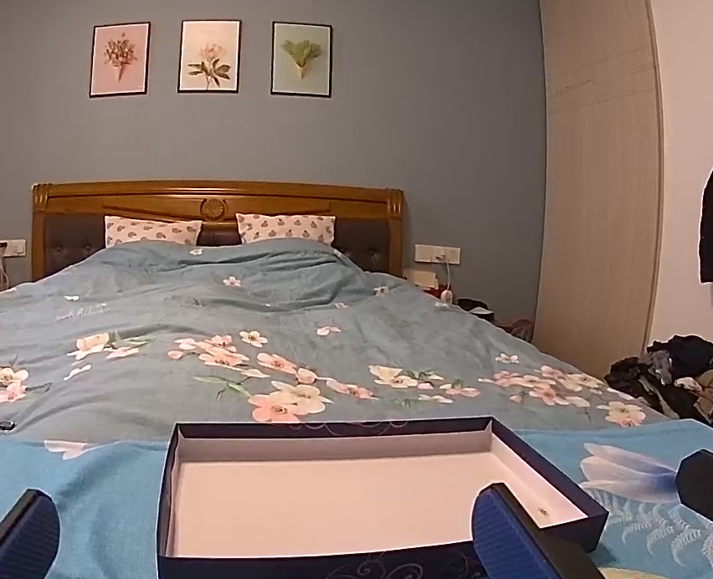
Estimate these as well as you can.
> At which pixel can you see the dark blue box, and how far away, in meters?
318,573, 0.25 m
> Which is closer: the point at 196,240, the point at 679,173? Reply in plain English.
The point at 679,173 is nearer the lens.
> Give me the range from the camera to the point at 377,49. Use meters. Reply in plain English.
2.44 m from the camera.
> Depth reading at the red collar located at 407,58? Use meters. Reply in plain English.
I'd need a view that shows the red collar, and this one doesn't.
